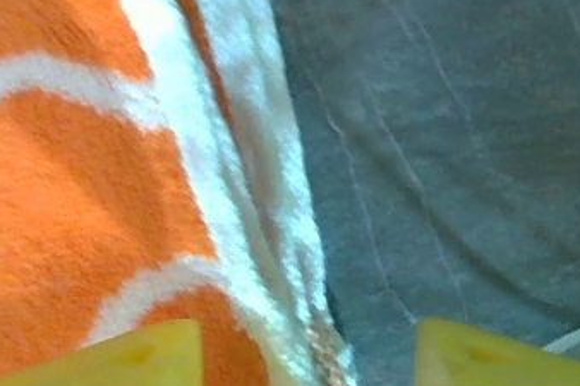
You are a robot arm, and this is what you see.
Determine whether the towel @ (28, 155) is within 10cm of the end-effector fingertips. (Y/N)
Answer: Y
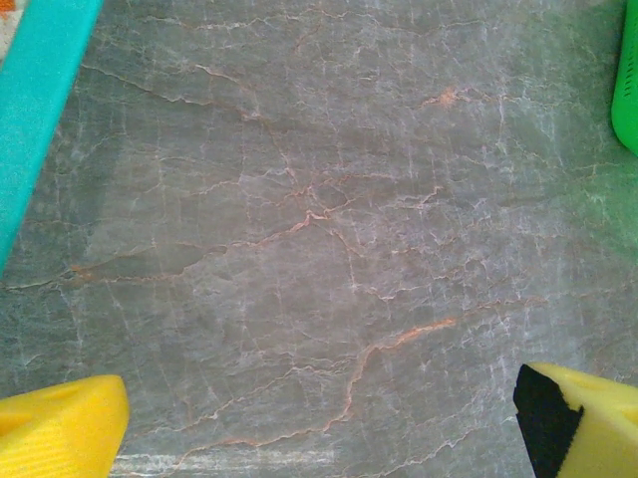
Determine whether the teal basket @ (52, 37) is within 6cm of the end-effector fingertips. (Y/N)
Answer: N
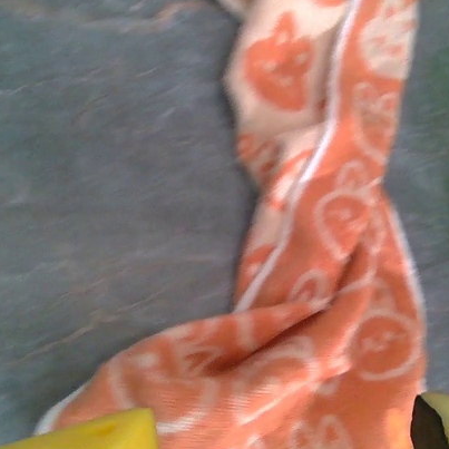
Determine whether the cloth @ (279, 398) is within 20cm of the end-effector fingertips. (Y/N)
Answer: Y
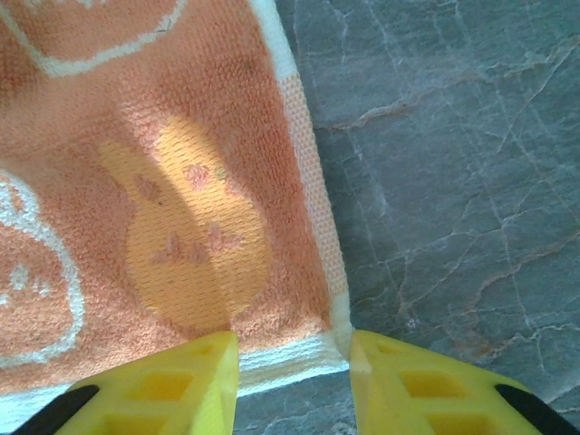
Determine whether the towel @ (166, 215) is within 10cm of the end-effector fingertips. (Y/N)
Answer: Y
